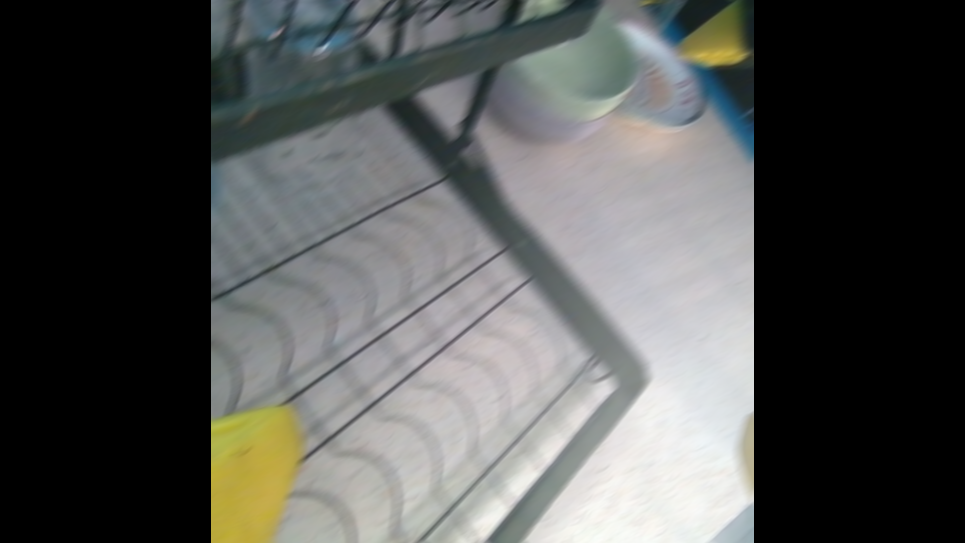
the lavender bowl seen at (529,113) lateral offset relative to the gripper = 0.01 metres to the right
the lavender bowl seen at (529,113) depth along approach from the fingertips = 0.42 metres
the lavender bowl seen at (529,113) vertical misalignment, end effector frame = 0.01 metres up
